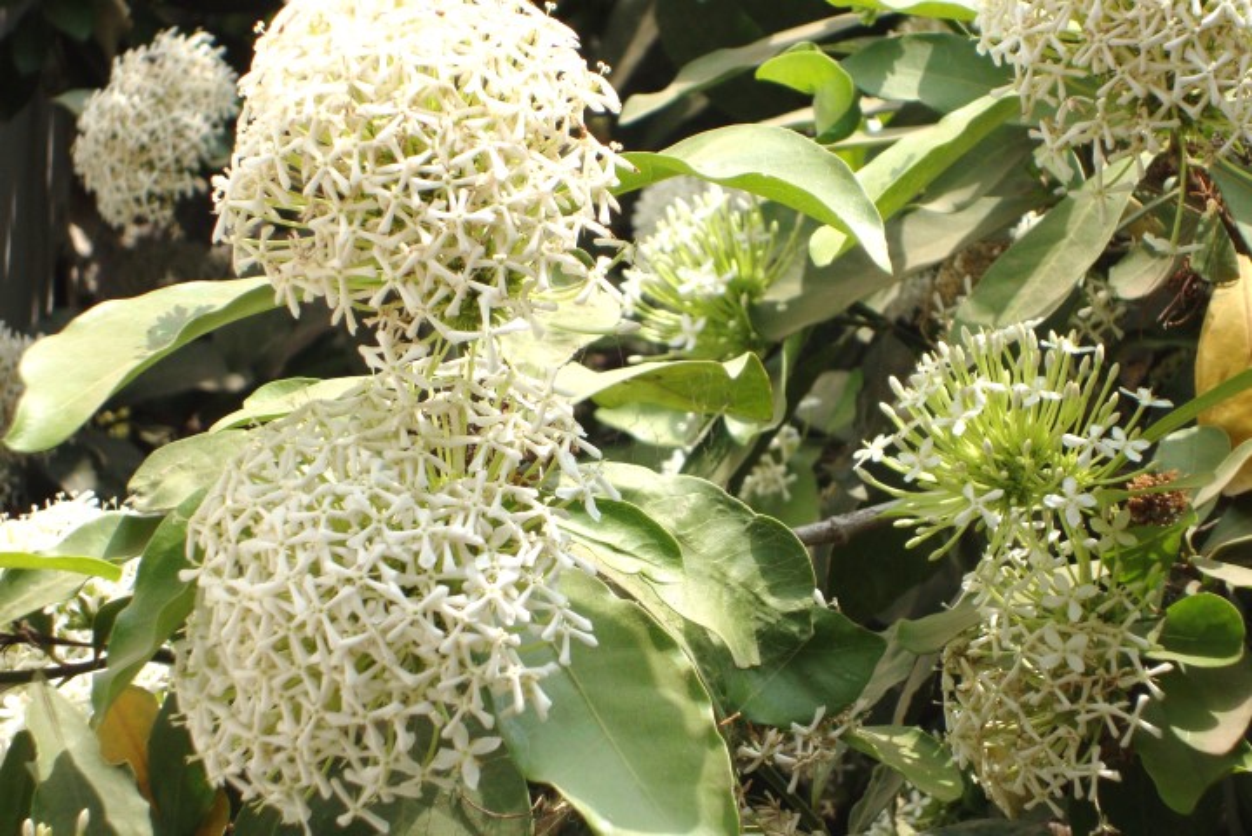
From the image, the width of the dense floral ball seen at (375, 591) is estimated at 15.2 cm.
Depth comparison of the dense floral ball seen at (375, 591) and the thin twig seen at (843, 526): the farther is the thin twig.
